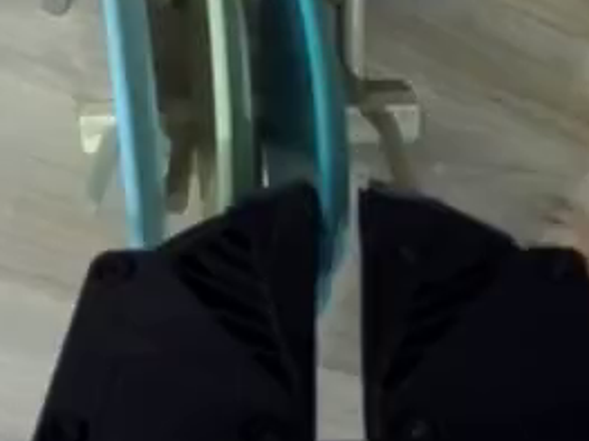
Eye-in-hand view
Seen from the camera, the spot at pixel column 399, row 66 lies at a depth of thirty-one centimetres.
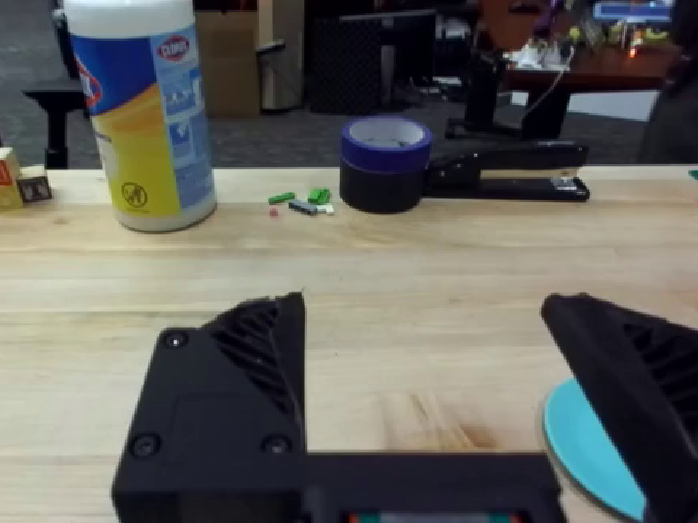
Seen from the camera, the spot at pixel column 290, row 140 lies at a depth of two hundred eighty-eight centimetres.
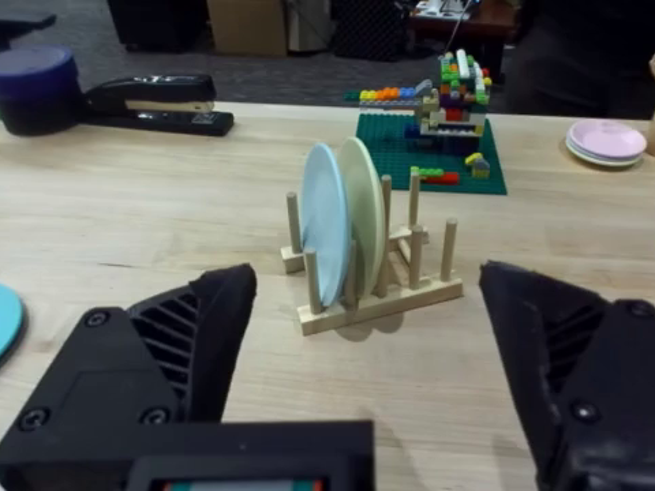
Seen from the camera, the spot at pixel column 494, row 419 lies at a depth of thirty-one centimetres.
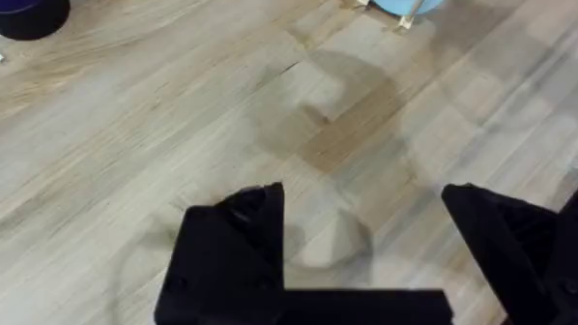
Seen from the camera, the spot at pixel column 14, row 34 lies at a depth of forty centimetres.
